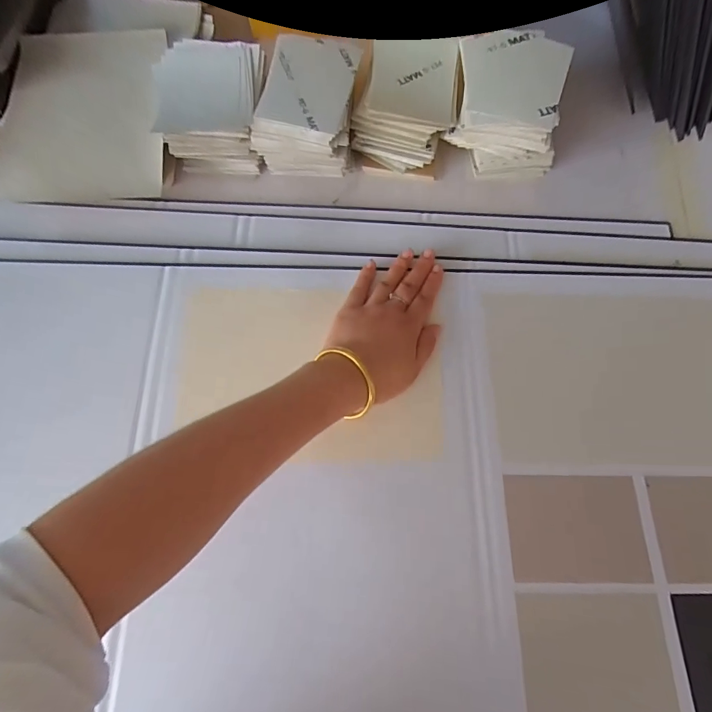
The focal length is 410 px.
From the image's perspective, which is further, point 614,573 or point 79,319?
point 79,319

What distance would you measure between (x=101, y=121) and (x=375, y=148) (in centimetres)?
31.2

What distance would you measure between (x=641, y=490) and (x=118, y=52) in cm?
69.6

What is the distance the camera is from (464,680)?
0.299 m

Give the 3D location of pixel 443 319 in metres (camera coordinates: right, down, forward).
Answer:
(0.081, -0.034, 0.380)

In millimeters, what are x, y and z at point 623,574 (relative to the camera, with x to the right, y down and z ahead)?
(262, 214, 402)

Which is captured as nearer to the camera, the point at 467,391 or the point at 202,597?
the point at 202,597

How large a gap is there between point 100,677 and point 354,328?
25.8 cm

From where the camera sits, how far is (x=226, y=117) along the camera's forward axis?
16.66 inches

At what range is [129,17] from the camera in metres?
0.515

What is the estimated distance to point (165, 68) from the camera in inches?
16.41

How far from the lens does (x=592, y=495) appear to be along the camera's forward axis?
0.440 meters

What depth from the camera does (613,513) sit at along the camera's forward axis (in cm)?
42.3

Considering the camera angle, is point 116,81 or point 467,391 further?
point 116,81

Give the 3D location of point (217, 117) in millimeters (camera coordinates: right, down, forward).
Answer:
(-142, -245, 421)

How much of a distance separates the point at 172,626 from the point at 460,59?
56.2 cm

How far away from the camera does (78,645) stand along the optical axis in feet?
0.595

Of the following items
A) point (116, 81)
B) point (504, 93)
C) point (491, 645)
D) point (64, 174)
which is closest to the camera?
point (491, 645)

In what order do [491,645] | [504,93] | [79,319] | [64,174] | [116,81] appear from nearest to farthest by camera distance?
[491,645], [504,93], [64,174], [116,81], [79,319]

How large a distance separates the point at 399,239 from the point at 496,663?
0.376 metres

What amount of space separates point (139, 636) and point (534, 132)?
53.1 cm

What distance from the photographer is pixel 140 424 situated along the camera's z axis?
1.136 feet

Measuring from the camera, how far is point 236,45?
0.431 m
